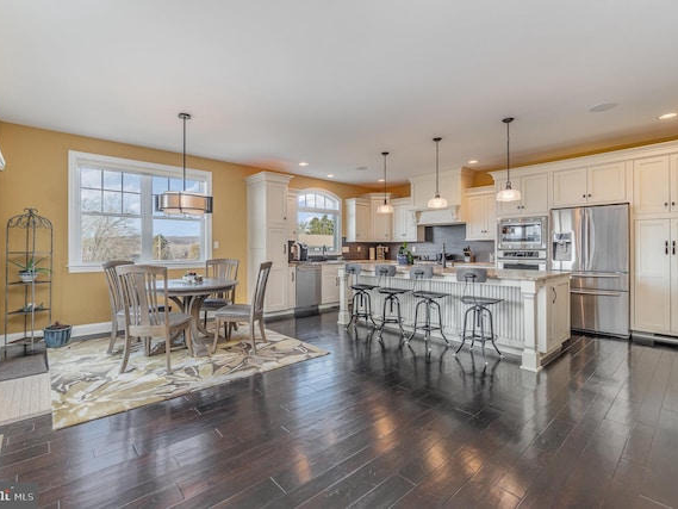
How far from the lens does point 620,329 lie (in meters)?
4.56

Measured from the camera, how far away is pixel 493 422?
2.38m

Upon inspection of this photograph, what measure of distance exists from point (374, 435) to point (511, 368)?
1925 mm

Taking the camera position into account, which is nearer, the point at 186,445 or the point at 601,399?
the point at 186,445

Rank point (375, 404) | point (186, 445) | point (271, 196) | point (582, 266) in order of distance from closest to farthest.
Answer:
point (186, 445), point (375, 404), point (582, 266), point (271, 196)

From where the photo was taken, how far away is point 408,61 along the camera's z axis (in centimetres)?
282

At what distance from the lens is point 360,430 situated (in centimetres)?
226

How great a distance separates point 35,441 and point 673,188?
670 cm

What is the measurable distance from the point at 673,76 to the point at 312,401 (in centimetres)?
420

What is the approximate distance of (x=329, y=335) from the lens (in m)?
4.68

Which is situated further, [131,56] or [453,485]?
[131,56]

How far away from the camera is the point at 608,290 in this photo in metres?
4.66

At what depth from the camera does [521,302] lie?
3800mm

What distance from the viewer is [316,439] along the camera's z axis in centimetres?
217

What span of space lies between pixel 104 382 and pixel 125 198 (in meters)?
3.01

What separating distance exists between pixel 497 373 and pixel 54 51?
4662 millimetres

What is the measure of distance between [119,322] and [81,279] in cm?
140

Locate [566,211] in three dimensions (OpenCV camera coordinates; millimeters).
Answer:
(3285, -620, 5002)

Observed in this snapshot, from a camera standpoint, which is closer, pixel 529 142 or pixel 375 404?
pixel 375 404

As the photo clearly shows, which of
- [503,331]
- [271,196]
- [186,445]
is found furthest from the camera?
[271,196]

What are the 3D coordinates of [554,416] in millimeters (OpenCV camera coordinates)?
(1536, 1154, 2468)

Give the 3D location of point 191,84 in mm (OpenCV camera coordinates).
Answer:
(-1372, -1582, 3195)

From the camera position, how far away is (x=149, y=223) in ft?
17.1
